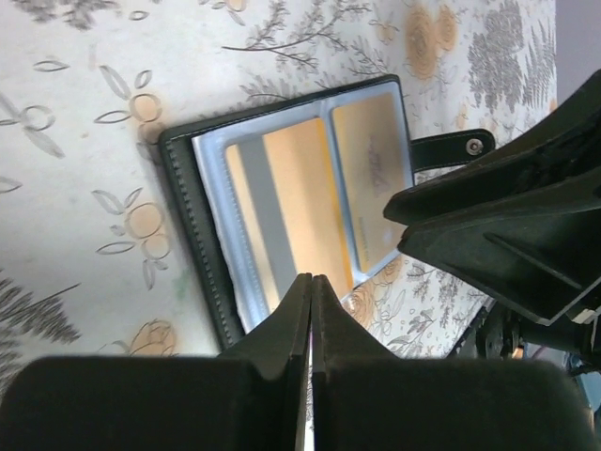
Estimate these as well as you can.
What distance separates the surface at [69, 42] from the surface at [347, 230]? I get 13.1 cm.
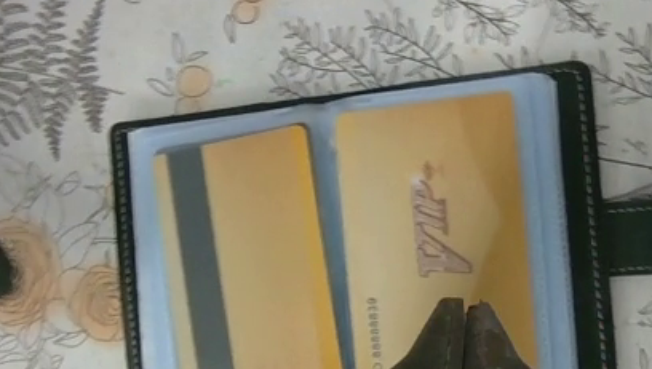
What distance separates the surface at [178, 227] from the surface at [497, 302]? I get 10.4 cm.
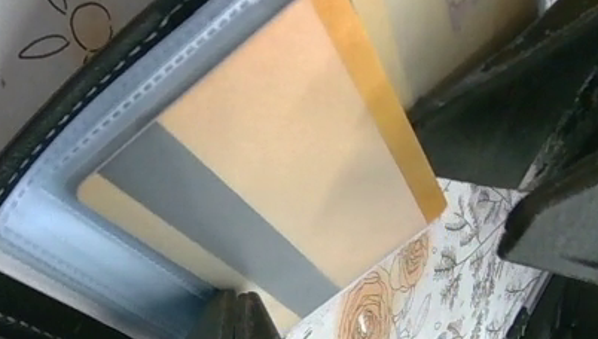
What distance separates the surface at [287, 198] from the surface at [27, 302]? I get 5.7 cm.
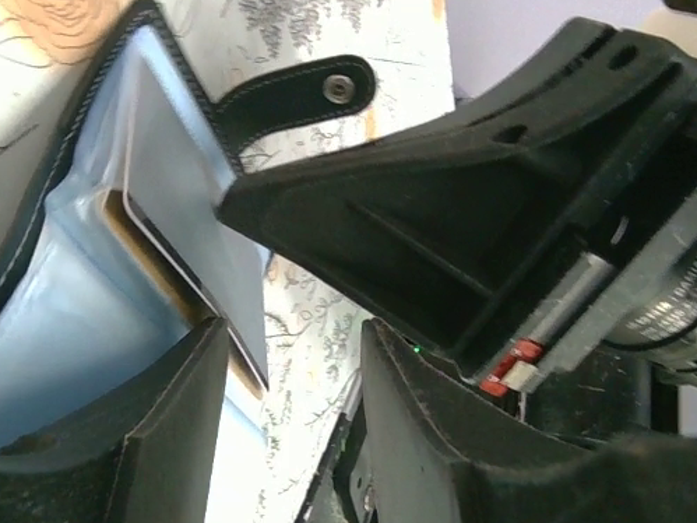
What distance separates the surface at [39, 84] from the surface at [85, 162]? I get 2.3 cm.
